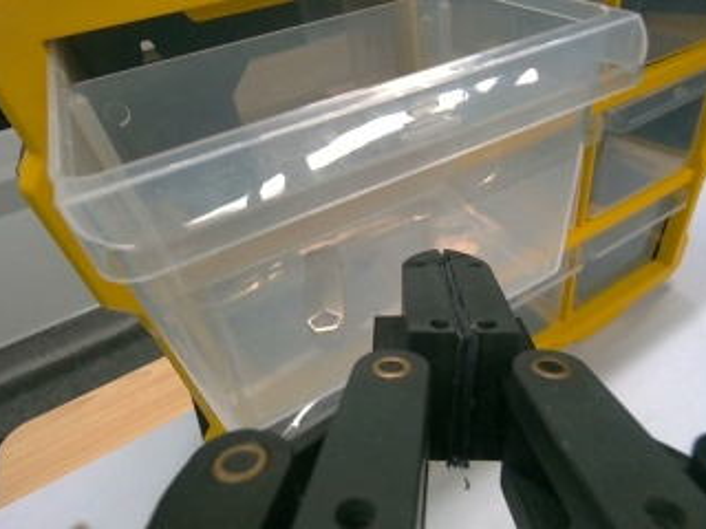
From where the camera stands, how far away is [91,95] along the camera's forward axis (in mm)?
128

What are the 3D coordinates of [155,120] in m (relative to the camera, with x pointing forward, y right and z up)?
(0.137, -0.054, 0.040)

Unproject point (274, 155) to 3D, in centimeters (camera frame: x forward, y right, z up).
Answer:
(7.8, -1.2, 1.8)

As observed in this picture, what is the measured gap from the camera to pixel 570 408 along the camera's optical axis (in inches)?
2.46

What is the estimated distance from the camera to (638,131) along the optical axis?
0.292 meters

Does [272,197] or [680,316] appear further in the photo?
[680,316]

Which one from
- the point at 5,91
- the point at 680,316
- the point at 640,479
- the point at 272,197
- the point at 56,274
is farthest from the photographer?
the point at 56,274

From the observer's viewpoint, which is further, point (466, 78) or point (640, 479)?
point (466, 78)

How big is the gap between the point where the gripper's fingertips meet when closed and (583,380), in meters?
0.047

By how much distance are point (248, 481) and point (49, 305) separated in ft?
5.005

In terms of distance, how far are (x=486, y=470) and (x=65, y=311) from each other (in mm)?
1378

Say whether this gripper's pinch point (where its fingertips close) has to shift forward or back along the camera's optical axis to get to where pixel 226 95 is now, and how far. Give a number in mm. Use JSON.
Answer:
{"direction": "forward", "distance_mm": 31}

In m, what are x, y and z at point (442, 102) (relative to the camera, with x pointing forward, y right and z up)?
(0.085, 0.016, 0.029)

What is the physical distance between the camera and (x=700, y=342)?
0.362 m

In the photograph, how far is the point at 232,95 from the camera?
14.4 centimetres

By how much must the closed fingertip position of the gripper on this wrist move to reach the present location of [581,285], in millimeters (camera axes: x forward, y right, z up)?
(253, 162, -9)

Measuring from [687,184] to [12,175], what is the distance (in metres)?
1.314

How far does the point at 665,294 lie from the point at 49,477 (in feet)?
1.770

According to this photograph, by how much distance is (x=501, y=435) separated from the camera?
0.267ft

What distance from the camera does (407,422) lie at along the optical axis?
0.202ft

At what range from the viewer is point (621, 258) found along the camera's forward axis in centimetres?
37.6

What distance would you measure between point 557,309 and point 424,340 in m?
0.315

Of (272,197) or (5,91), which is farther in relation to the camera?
(5,91)

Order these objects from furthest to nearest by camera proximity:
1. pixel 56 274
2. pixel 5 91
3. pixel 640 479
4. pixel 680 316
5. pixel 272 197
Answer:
pixel 56 274 > pixel 680 316 > pixel 5 91 > pixel 272 197 > pixel 640 479

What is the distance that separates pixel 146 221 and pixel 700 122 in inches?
15.25

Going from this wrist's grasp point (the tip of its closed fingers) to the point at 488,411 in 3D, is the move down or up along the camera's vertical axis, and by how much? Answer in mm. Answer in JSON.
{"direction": "down", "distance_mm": 19}

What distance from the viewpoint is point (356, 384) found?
0.231 ft
